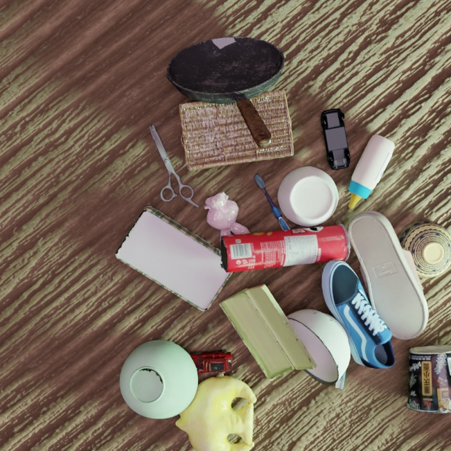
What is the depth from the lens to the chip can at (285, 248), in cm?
117.0
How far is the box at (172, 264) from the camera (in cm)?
119.2
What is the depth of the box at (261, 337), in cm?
120.2
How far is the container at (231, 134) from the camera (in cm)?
113.8
